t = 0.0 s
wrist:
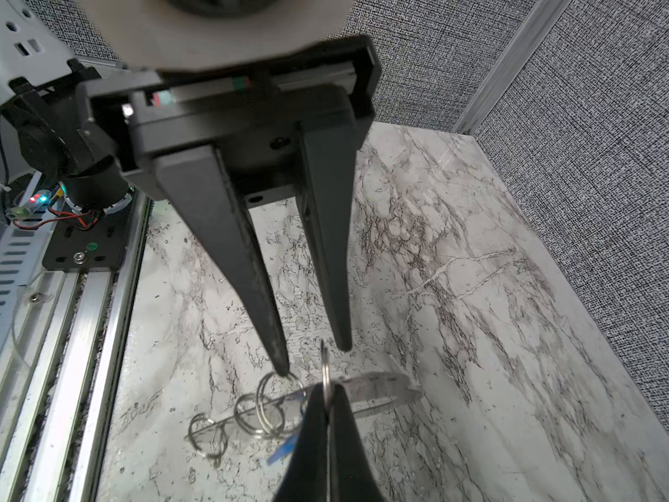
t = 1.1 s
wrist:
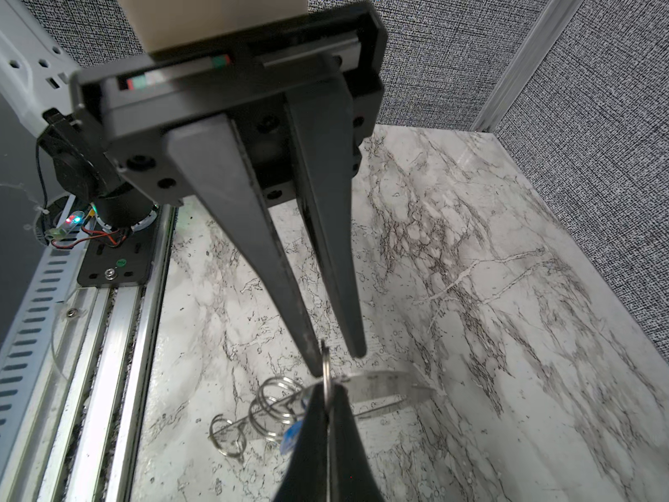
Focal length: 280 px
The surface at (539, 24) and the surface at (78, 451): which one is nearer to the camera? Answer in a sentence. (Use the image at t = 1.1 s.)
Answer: The closer one is the surface at (78, 451).
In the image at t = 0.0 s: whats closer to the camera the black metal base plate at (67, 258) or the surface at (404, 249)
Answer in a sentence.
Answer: The black metal base plate at (67, 258) is nearer the lens.
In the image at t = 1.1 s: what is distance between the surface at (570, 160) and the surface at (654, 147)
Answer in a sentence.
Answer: That's roughly 12.4 cm.
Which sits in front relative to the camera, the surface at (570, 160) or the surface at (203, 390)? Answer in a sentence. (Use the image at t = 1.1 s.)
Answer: That's the surface at (203, 390).
